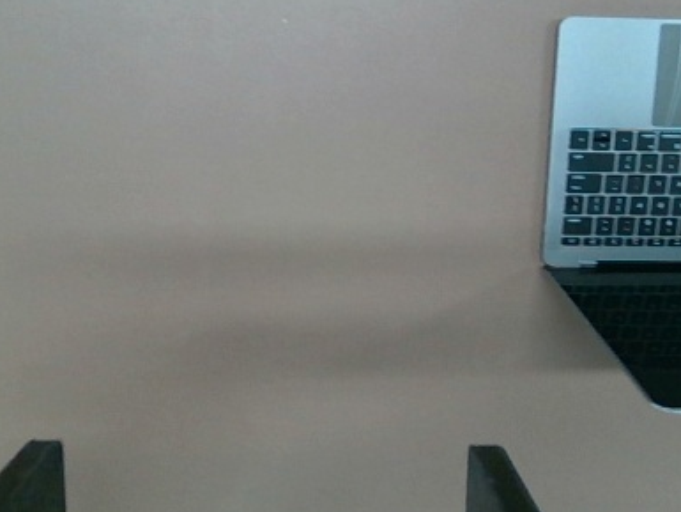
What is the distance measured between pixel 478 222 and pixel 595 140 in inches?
4.64

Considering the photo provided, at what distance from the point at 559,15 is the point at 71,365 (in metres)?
0.510

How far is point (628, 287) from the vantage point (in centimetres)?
57.7

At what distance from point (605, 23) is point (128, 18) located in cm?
38.8

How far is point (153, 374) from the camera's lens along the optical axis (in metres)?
0.605

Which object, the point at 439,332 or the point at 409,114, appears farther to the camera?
the point at 439,332

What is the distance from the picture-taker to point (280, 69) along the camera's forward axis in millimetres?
548

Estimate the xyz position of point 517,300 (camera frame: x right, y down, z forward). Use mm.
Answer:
(155, 38, 613)

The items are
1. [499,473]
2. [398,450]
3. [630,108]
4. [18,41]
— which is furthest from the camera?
[398,450]

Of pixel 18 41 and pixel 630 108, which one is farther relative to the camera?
pixel 630 108

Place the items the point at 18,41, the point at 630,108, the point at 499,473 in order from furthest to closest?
the point at 630,108 → the point at 18,41 → the point at 499,473

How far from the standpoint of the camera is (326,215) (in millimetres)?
581

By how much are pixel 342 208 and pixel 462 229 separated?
0.105m

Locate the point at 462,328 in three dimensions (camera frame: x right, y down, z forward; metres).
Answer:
(0.107, 0.063, 0.615)

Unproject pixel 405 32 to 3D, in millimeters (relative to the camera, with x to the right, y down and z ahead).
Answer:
(53, -182, 548)

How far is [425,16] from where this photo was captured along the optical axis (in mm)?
546

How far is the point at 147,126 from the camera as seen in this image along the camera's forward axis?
55.1 cm

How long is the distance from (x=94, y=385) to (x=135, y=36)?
30.2 centimetres

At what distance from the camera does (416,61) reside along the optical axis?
0.554m

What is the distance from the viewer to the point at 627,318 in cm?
52.8

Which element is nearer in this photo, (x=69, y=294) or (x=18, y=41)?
(x=18, y=41)

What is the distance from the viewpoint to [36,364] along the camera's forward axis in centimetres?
59.5

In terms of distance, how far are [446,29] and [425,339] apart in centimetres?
26.5
